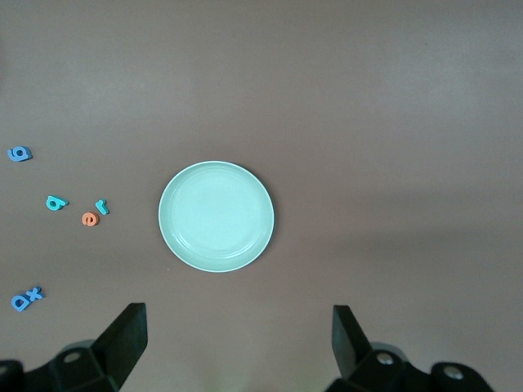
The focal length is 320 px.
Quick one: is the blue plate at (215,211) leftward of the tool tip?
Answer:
yes
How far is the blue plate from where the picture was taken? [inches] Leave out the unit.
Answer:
22.1
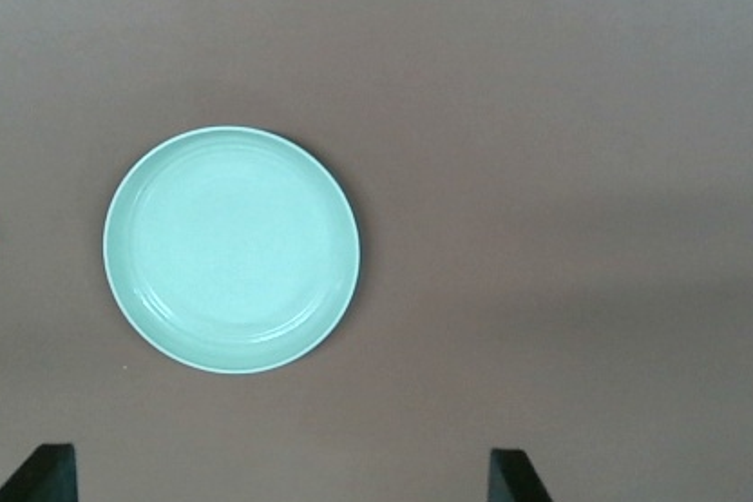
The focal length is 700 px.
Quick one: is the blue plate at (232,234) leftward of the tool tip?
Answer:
yes
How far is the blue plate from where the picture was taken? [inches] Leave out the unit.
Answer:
22.0
